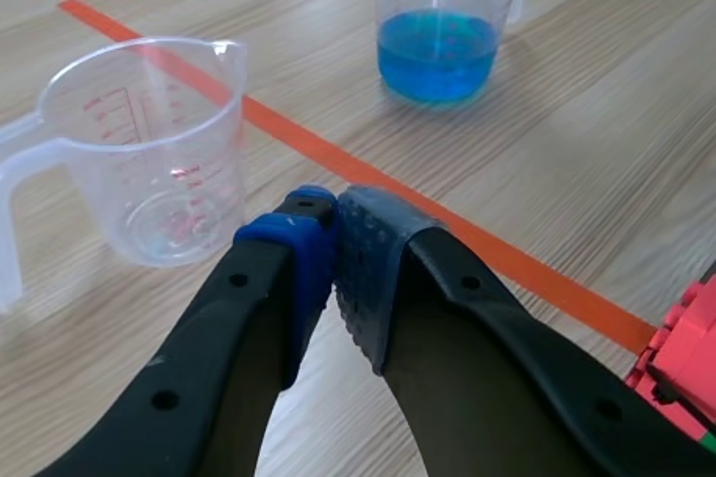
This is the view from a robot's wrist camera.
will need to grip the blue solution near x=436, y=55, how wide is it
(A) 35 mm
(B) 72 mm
B

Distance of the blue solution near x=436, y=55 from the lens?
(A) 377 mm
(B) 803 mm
A

